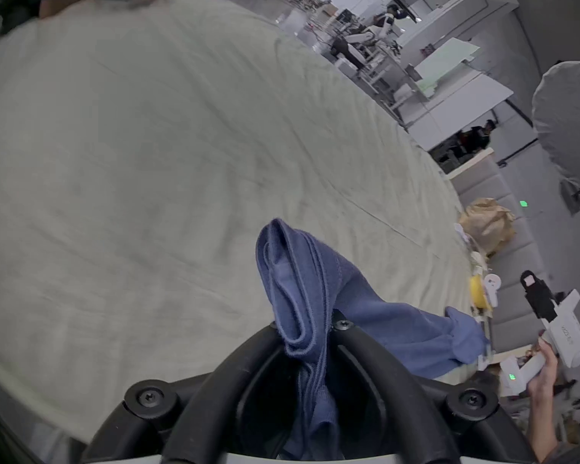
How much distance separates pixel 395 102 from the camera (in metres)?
3.529

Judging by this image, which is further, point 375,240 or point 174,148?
point 375,240

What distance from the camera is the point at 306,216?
0.995 feet

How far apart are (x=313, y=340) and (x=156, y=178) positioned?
21.1cm

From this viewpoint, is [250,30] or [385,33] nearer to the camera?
[250,30]

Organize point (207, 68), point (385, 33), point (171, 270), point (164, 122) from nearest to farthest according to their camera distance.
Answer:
point (171, 270) < point (164, 122) < point (207, 68) < point (385, 33)

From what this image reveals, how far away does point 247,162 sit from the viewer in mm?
274

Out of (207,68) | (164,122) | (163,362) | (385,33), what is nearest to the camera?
(163,362)

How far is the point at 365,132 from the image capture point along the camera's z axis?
0.600m

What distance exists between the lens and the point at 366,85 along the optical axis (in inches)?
124.08

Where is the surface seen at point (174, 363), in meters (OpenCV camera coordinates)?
(-0.100, 0.112, 0.149)

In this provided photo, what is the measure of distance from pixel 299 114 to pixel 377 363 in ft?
1.449

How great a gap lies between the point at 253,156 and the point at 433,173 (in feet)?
3.906

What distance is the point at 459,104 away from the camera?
215.0cm

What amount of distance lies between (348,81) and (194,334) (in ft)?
3.341

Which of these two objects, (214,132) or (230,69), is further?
(230,69)

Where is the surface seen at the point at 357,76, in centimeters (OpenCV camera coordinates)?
(111.6, -268.6, 299.0)

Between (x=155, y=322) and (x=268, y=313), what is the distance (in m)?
0.112

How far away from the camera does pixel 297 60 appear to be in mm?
535

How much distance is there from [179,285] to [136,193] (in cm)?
9.9

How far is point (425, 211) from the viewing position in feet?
2.159

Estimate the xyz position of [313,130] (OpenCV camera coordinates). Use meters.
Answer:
(0.044, -0.204, 0.405)

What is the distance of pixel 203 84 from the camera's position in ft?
0.896
